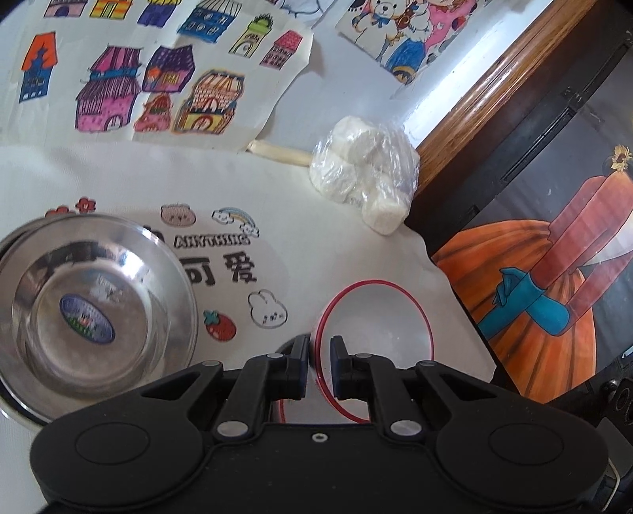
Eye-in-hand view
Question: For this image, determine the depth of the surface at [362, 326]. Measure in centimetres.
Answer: Estimated at 19.0 centimetres.

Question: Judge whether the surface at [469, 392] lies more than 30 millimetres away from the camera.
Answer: Yep

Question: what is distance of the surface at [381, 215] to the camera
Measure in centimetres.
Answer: Roughly 49.1 centimetres.

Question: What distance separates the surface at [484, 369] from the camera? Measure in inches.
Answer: Approximately 18.4 inches.

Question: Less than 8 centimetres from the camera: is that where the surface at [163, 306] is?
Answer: Nope

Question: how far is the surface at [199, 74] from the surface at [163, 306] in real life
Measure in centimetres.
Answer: The distance is about 28.5 centimetres.

